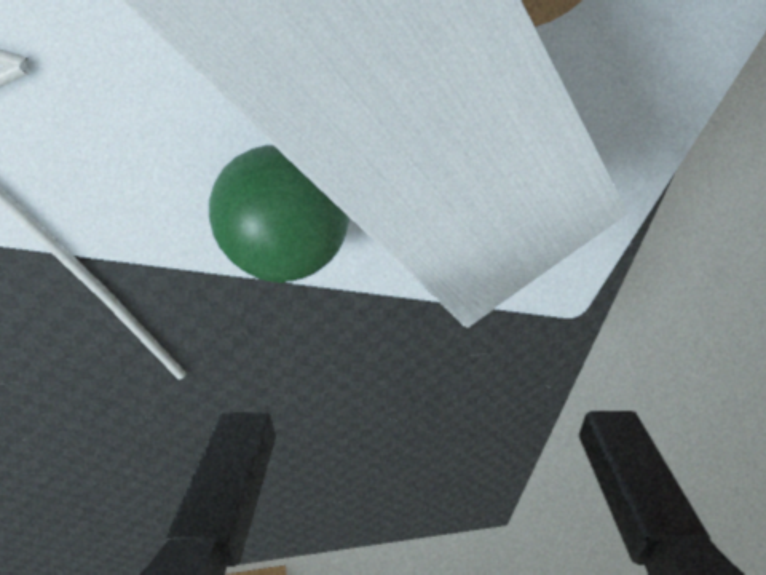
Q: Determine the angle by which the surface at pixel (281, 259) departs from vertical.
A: ~79 degrees
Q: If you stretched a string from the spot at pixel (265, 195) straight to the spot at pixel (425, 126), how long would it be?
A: ~3.9 inches
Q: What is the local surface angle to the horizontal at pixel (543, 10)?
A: ~0 degrees
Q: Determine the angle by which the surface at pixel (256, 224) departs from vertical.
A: ~66 degrees
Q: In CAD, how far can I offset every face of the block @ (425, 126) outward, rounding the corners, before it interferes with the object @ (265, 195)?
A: ~0.6 inches
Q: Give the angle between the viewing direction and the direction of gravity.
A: ~37 degrees
